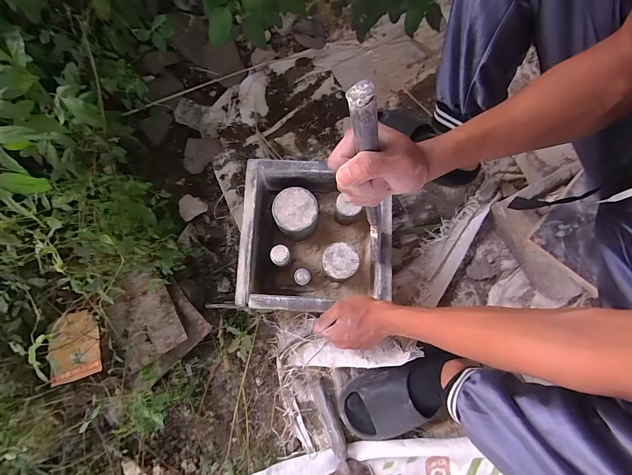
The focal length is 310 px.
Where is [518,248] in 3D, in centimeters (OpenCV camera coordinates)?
(39.1, 2.0, 60.7)

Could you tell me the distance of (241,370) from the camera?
586 millimetres

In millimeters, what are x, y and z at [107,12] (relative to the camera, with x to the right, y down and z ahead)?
(-319, -344, 482)

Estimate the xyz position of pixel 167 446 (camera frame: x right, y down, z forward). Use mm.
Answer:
(-269, 378, 571)

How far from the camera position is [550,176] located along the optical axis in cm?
57.9

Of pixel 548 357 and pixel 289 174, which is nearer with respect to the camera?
pixel 548 357

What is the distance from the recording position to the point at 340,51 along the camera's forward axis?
70.9 cm

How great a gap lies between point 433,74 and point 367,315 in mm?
584

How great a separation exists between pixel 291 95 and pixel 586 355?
672mm

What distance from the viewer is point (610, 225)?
376mm

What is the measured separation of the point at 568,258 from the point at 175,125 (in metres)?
0.746

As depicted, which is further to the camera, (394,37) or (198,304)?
(394,37)

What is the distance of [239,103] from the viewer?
68.1 centimetres

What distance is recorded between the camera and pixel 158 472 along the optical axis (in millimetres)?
558

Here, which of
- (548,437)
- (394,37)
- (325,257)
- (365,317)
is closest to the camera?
(548,437)

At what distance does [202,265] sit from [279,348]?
22.5 cm

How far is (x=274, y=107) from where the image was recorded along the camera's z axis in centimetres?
69.4

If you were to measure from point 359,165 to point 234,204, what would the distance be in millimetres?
442

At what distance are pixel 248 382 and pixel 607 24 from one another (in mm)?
695

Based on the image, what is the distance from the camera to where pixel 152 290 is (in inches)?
22.53

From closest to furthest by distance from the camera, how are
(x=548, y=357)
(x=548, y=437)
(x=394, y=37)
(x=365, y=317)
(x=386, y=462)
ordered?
1. (x=548, y=357)
2. (x=548, y=437)
3. (x=365, y=317)
4. (x=386, y=462)
5. (x=394, y=37)

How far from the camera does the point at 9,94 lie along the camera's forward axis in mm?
312
